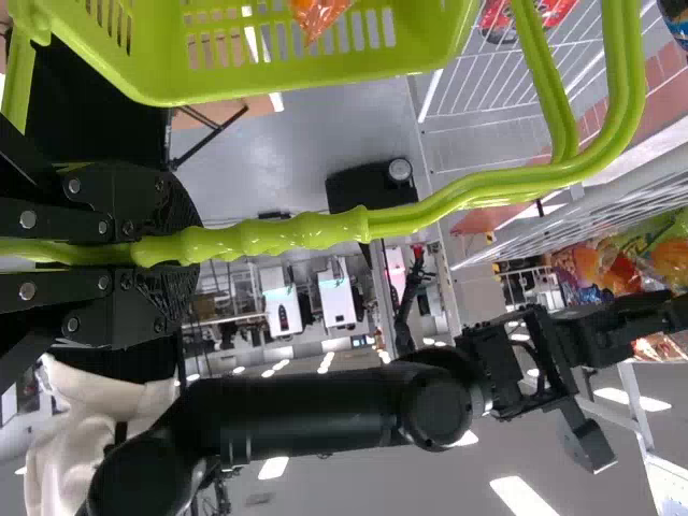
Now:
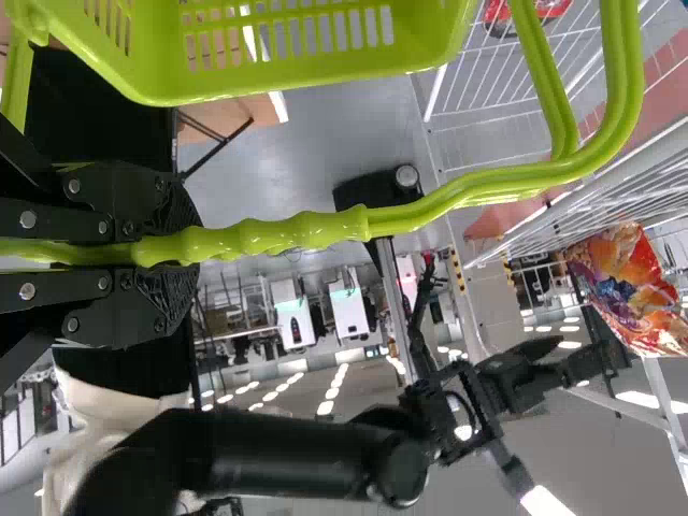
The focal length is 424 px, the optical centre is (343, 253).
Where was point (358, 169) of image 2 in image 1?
[351, 160]
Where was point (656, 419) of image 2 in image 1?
[627, 421]
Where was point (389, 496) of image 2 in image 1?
moved
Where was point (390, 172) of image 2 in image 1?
[383, 165]
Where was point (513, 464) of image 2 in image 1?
moved
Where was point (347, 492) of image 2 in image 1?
moved
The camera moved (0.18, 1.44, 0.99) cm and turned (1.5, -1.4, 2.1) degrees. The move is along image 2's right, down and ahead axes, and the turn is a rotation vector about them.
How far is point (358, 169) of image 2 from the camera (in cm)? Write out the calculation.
Same point in image 1: (351, 160)
Lens distortion: small
With the camera's turn undone = (351, 160) rotated by (-1.5, 1.4, -2.1) degrees = (358, 171)
Parallax in y = 171 - 169 = 2 px, too small to triangulate
Estimated depth ≈ 257.2 cm
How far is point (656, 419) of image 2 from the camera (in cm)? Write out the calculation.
Same point in image 1: (627, 421)
Lens distortion: small
With the camera's turn undone = (627, 421) rotated by (-1.5, 1.4, -2.1) degrees = (652, 426)
Parallax in y = 426 - 419 = 7 px, too small to triangulate
Estimated depth ≈ 63.0 cm
